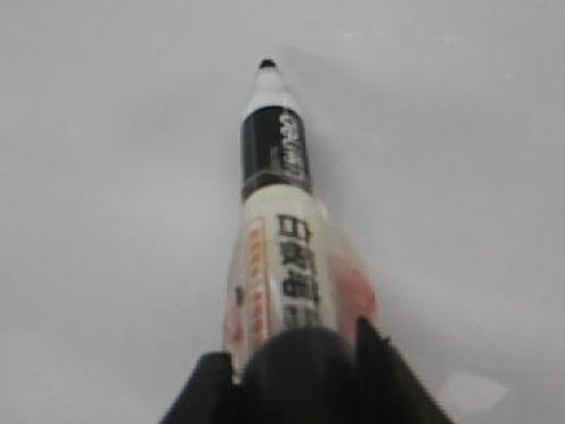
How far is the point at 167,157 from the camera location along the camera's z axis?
243 millimetres

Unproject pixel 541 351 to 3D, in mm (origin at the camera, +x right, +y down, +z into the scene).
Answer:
(71, 38, 216)

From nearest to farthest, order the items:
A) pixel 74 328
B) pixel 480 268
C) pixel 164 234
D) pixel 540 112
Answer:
pixel 540 112
pixel 480 268
pixel 164 234
pixel 74 328

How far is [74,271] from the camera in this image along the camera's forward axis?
28.0 cm

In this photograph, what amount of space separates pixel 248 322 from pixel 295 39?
0.100m

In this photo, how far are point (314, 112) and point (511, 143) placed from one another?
0.053 meters

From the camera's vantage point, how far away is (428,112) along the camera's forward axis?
0.663 feet

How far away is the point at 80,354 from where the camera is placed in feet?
0.975

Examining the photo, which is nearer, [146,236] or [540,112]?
[540,112]

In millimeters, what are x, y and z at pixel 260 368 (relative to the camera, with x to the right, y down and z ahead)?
(-3, 21, 106)

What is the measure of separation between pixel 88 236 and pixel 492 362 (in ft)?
0.452

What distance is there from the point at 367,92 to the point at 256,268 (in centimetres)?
8.1

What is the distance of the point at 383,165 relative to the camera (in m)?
0.214

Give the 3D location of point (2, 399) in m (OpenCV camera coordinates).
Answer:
(-0.115, 0.077, 0.329)

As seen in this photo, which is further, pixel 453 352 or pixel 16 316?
pixel 16 316

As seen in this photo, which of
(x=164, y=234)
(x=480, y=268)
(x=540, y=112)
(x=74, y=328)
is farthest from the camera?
(x=74, y=328)

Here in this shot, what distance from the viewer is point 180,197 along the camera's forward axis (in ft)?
0.811

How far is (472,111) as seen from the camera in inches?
7.76

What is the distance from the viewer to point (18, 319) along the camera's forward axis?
11.96 inches

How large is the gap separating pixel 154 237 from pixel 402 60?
0.343 ft

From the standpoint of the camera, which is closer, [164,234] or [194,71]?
[194,71]

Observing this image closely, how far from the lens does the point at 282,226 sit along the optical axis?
0.151 metres

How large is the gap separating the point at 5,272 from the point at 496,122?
19.1cm
